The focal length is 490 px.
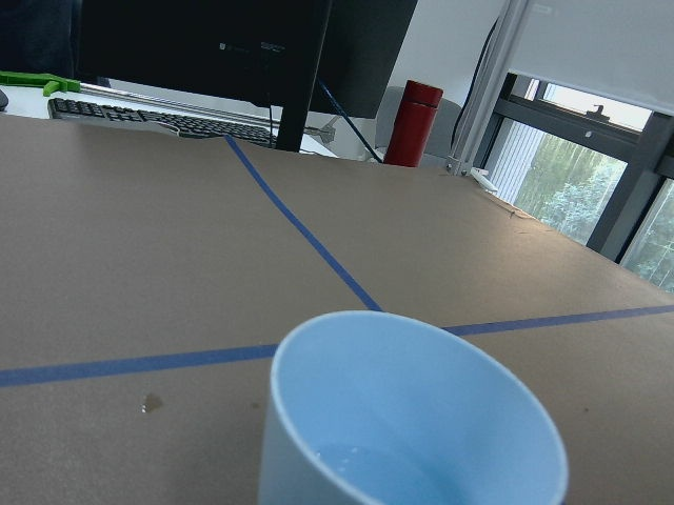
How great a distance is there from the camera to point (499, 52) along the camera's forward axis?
70.4cm

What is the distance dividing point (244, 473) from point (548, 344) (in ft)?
0.83

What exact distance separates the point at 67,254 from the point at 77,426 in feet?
0.46

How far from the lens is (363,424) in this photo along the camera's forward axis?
167 mm

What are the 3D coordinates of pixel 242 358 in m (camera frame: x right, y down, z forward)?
(-0.049, 0.056, 0.253)

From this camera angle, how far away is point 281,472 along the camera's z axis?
4.58 inches

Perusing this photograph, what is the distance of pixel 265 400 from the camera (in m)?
0.23

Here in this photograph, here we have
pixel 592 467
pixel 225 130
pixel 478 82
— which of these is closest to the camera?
pixel 592 467

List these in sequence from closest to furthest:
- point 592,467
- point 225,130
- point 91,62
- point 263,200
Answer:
1. point 592,467
2. point 263,200
3. point 91,62
4. point 225,130

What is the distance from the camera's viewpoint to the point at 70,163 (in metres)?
0.42

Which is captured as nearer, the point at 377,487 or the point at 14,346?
the point at 377,487

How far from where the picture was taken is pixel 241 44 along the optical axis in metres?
0.70

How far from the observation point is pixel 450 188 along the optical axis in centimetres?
70.9

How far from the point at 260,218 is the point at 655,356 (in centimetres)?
34.3

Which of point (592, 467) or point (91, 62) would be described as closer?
point (592, 467)

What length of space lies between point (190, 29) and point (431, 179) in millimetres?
396

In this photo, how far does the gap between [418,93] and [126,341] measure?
668 millimetres

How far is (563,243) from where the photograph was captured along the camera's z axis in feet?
1.99

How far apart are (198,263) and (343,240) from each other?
0.473 ft

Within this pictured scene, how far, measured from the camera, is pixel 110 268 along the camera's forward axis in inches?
11.58

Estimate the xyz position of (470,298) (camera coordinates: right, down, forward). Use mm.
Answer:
(107, 39, 393)

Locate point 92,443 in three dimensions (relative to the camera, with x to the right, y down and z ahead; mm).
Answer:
(-94, 74, 186)

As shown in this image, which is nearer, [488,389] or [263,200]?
[488,389]
